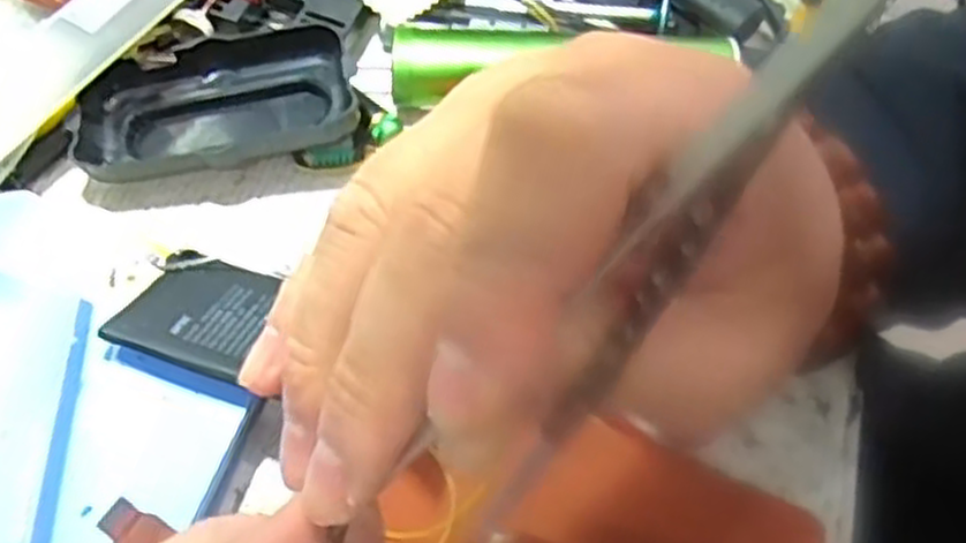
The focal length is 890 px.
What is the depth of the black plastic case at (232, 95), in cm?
36.2
